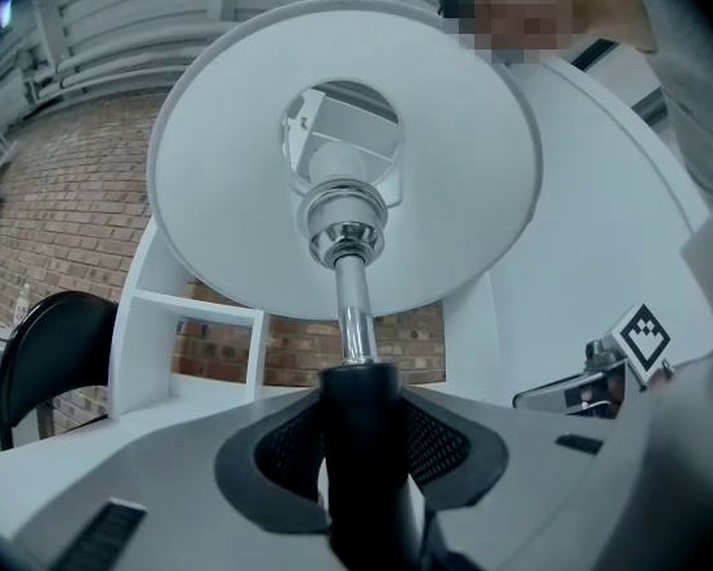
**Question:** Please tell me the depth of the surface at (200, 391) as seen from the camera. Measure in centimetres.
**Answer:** 41.2 cm

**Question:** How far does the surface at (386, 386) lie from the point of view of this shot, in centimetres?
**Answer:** 9.3 cm

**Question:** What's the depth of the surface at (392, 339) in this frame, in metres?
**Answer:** 0.767 m

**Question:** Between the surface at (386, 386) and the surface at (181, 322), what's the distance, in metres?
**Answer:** 0.709 m

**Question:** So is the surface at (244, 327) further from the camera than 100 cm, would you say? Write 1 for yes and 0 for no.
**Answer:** 0

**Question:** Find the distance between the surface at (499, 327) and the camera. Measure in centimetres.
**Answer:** 84.2 cm

